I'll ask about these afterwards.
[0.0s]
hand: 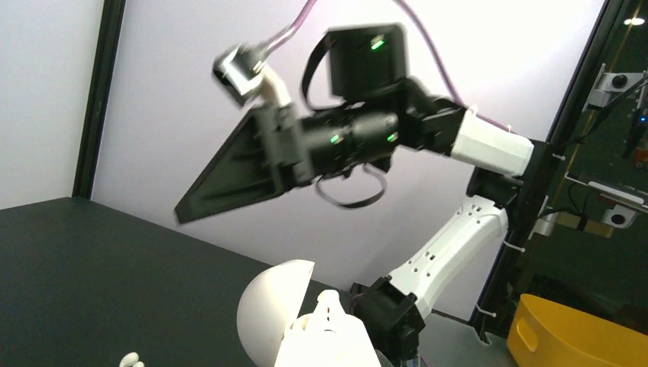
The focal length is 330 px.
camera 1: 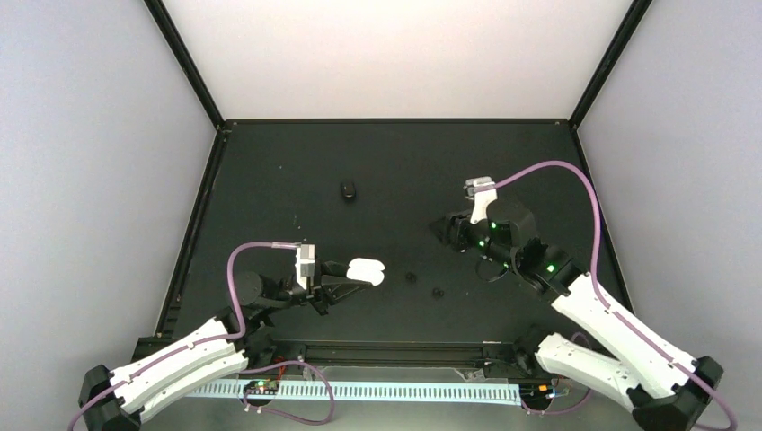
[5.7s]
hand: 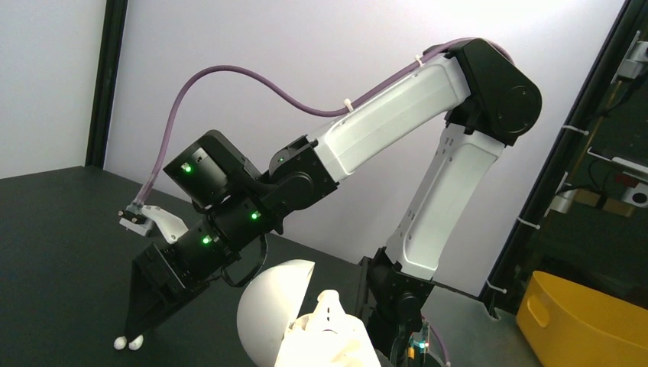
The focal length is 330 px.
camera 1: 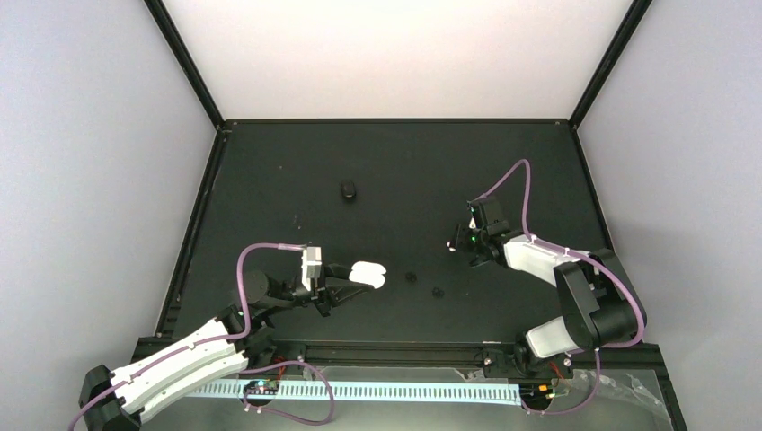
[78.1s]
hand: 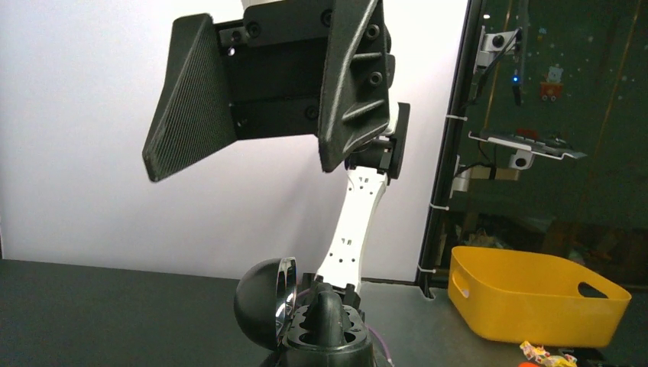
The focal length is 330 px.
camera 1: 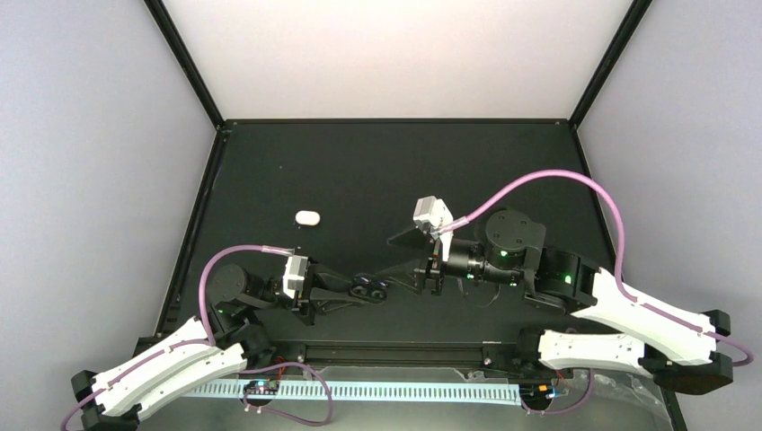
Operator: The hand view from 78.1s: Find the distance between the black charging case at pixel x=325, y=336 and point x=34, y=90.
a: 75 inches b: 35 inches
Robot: b: 35 inches
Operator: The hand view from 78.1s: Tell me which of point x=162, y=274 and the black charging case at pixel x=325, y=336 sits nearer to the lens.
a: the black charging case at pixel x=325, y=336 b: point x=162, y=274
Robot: a: the black charging case at pixel x=325, y=336
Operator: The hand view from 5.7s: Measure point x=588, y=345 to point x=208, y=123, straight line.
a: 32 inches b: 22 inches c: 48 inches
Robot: a: 32 inches
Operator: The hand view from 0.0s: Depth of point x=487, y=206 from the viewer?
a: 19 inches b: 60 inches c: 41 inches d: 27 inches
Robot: a: 19 inches
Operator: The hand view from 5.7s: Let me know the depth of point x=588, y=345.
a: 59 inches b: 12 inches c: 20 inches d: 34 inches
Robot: c: 20 inches
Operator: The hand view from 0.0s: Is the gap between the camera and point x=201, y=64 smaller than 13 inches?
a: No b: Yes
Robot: a: No
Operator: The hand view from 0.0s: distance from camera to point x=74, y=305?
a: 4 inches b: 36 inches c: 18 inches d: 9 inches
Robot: c: 18 inches
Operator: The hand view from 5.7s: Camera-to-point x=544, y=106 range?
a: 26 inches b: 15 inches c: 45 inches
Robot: a: 26 inches
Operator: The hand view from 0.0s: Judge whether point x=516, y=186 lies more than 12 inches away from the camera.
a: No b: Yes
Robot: b: Yes
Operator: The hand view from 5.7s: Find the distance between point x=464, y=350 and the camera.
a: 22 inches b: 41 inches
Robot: a: 22 inches
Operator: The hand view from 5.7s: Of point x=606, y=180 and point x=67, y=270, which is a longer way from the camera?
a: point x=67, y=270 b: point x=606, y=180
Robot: b: point x=606, y=180
